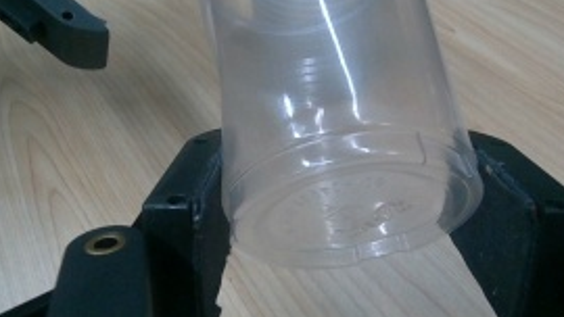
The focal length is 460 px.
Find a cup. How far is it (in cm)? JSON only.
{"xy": [351, 180], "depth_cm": 7.4}
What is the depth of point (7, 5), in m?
0.14
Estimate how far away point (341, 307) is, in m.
0.21
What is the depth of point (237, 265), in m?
0.23
